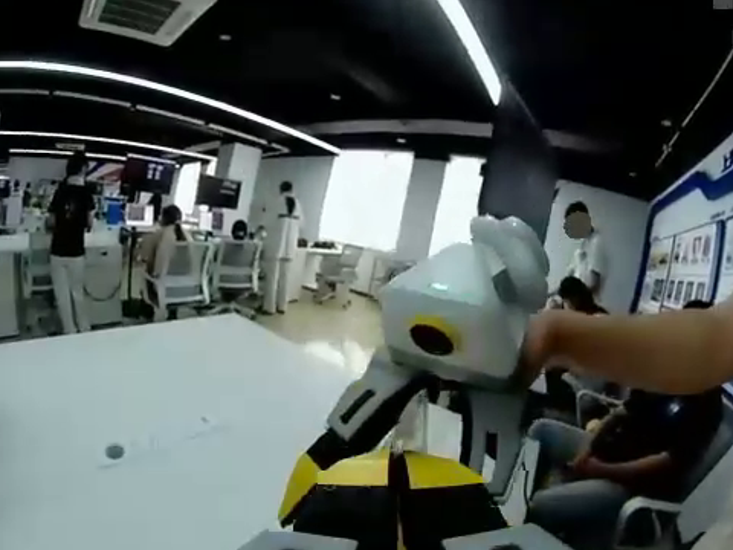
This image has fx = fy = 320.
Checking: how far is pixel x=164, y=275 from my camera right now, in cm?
223.7
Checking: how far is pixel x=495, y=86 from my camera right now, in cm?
214.7
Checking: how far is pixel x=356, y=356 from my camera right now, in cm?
306.7
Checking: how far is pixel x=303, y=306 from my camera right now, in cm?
452.4
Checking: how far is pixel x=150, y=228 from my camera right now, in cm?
290.1
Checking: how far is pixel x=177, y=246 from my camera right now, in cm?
228.4
